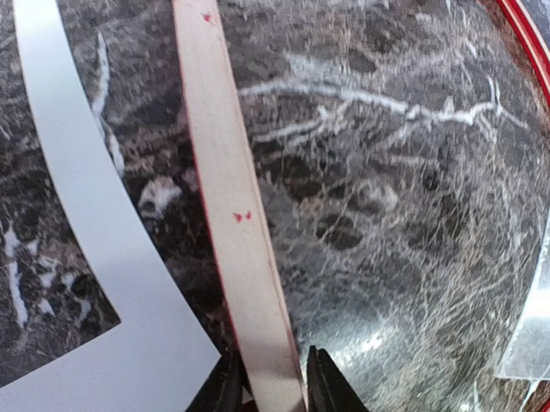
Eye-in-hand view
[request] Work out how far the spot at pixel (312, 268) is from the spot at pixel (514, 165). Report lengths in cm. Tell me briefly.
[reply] Going straight from the spot at pixel (312, 268) to the spot at pixel (514, 165) covers 16.1 cm.
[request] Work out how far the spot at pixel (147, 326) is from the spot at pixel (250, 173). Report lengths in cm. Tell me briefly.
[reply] Going straight from the spot at pixel (147, 326) to the spot at pixel (250, 173) covers 6.5 cm.
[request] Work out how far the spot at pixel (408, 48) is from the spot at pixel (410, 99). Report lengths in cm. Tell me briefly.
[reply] Going straight from the spot at pixel (408, 48) to the spot at pixel (410, 99) covers 3.7 cm.
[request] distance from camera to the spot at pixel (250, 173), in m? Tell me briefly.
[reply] From the lens, the spot at pixel (250, 173) is about 0.088 m away.
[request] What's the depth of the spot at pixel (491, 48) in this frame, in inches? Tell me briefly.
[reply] The range from the camera to the spot at pixel (491, 48) is 6.5 in.
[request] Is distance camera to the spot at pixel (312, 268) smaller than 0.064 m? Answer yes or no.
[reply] no
